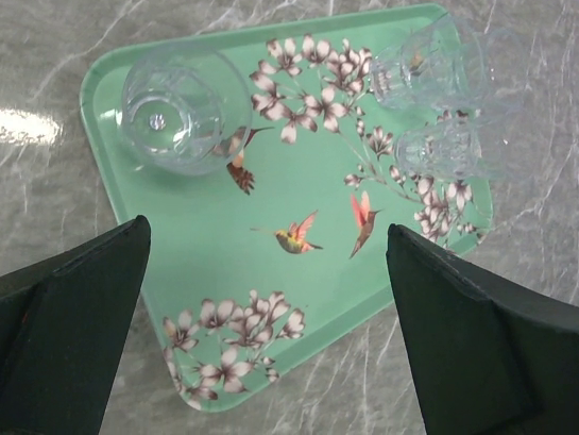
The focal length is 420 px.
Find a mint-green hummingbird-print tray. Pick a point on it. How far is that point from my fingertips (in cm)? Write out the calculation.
Where the fingertips would meet: pixel (266, 232), depth ≈ 14.9 cm
Mint-green hummingbird-print tray: pixel (245, 302), depth ≈ 37.7 cm
Ahead = object depth − fingertip depth = 37.7 − 14.9 = 22.8 cm
Right of the fingertips ≈ -2.8 cm
Down from the fingertips ≈ 9.1 cm
Distance = √(ahead² + right² + down²) = √(22.8² + (-2.8)² + 9.1²) = 24.7 cm
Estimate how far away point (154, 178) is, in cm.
33.5
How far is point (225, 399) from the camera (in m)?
0.356
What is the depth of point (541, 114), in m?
0.656
